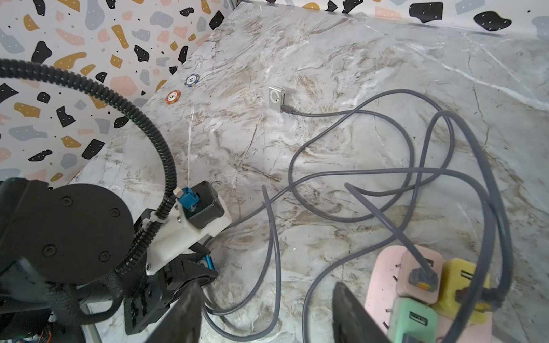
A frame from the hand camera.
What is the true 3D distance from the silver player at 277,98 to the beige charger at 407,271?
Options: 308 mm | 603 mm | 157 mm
308 mm
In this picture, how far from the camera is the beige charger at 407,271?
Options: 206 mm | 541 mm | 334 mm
206 mm
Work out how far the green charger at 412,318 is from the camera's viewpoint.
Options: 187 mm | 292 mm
187 mm
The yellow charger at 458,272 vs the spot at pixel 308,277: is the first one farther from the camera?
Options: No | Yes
No
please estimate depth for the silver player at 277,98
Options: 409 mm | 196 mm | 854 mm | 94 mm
409 mm
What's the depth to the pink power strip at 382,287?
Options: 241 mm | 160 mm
241 mm
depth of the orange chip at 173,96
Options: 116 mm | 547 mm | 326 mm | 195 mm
547 mm
